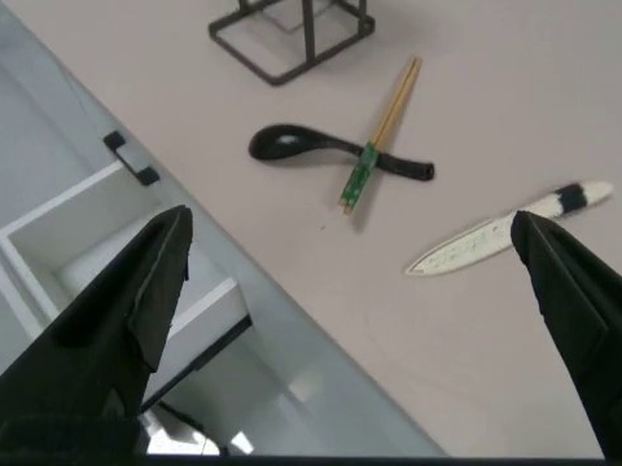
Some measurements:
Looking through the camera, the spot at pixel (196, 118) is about 0.432 m away.
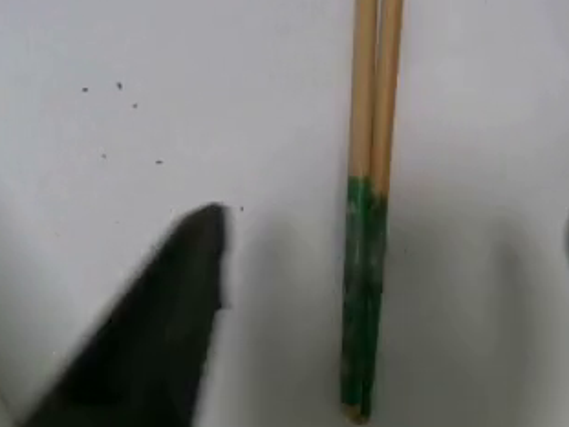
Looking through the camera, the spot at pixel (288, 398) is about 0.201 m away.
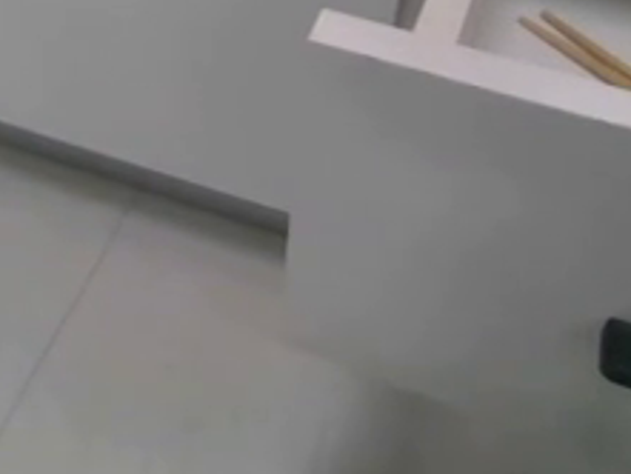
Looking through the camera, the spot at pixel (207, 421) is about 0.817 m away.
